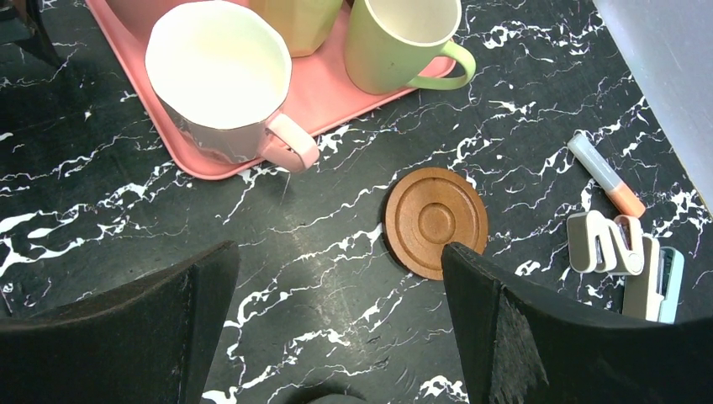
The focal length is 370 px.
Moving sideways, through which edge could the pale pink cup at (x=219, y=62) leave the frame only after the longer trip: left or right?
right
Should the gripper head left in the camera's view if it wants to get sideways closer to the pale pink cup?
yes
